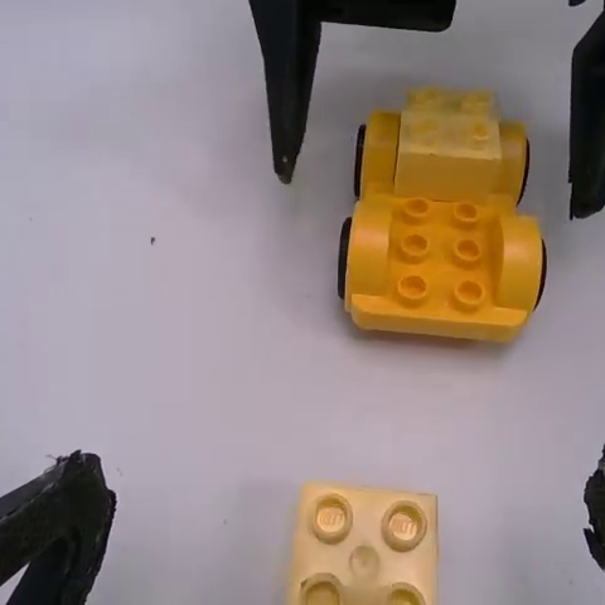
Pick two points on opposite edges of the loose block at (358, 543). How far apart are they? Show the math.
Actual span ≈ 3.2 cm
Opposite edges: (291, 543), (437, 543)
Span in pixels = 437 − 291 = 146 px
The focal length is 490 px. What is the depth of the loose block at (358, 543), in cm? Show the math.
Distance from the camera = focal length × actual span / span in pixels = 490 × 3.2 / 146 = 10.7 cm
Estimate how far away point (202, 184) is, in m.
0.201
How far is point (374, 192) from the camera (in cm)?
16.8
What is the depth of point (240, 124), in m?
0.223
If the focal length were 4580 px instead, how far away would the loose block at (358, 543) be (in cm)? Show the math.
Distance from the camera = focal length × actual span / span in pixels = 4580 × 3.2 / 146 = 100.4 cm
